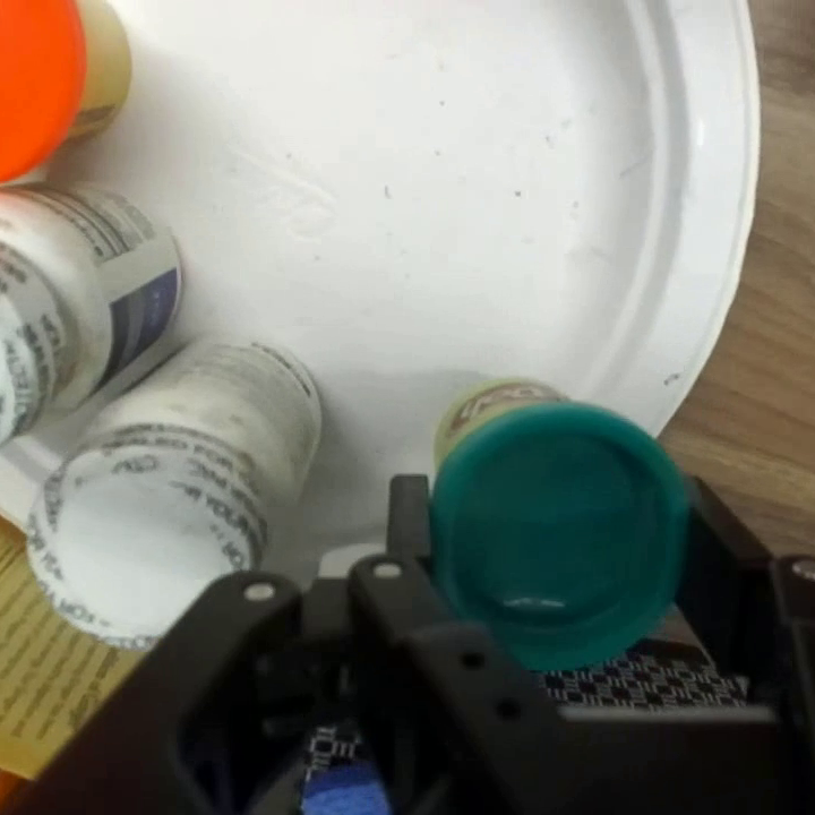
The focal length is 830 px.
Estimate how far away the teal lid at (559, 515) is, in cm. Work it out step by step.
Real size: about 4.9 cm
Edge pixels: (550, 671), (567, 397)
Apparent size = sqrt((567 - 550)^2 + (671 - 397)^2) = 275 px
Depth = focal length * real size / apparent size = 830 * 4.9 / 275 = 14.8 cm
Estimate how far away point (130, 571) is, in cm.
14.2
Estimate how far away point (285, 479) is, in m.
0.163
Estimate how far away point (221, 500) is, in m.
0.140
